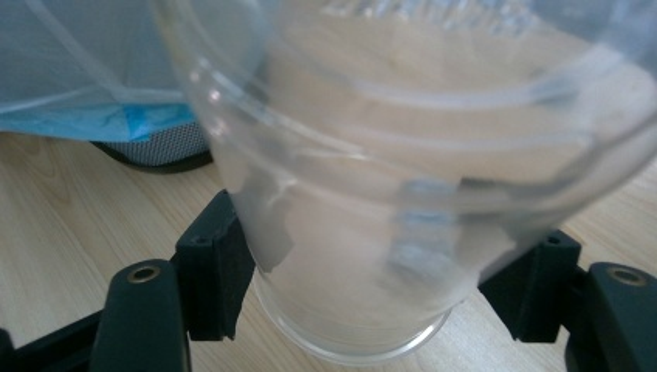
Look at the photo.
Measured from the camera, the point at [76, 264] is 28 centimeters away.
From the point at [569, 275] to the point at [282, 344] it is 22 centimeters.
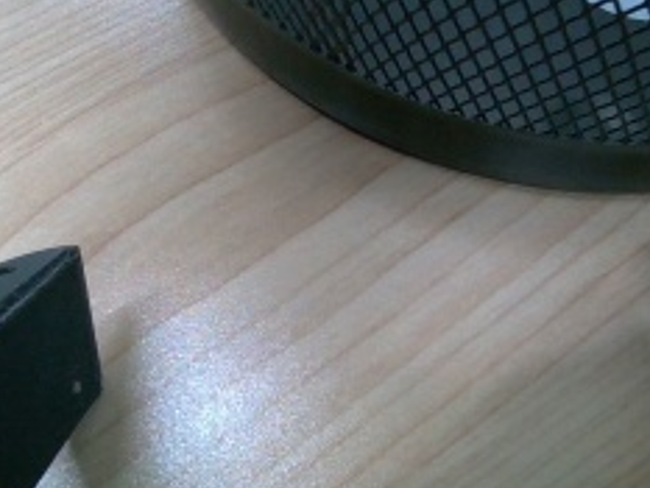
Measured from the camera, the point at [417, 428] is 10 centimeters away.
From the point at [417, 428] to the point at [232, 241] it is 5 centimeters.
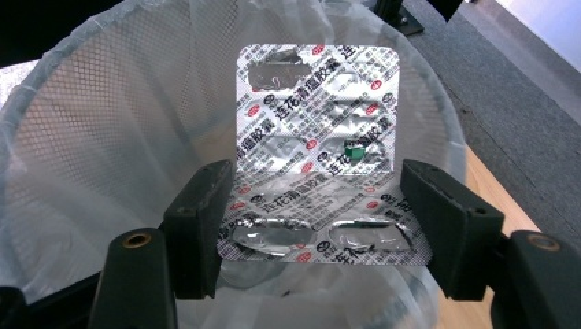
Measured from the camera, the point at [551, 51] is 134 centimeters away.
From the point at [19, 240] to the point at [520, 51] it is 188 centimeters.
